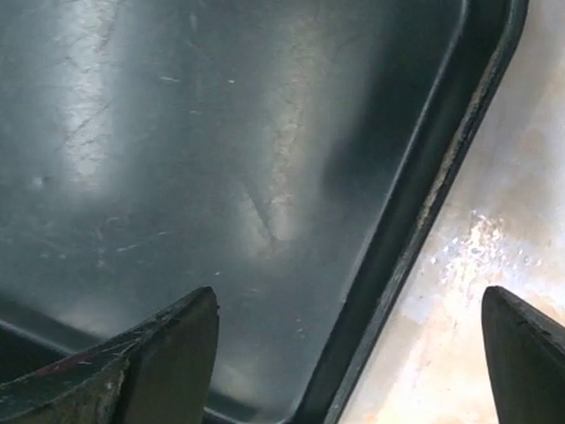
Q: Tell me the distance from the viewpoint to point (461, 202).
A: It's about 18.8 centimeters away.
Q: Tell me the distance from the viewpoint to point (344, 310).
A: It's about 21.3 centimeters away.
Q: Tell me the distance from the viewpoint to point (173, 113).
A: It's about 20.6 centimeters away.
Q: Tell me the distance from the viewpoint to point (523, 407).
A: It's about 10.3 centimeters away.
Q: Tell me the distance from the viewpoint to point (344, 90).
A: It's about 18.5 centimeters away.
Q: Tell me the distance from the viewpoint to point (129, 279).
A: It's about 23.9 centimeters away.
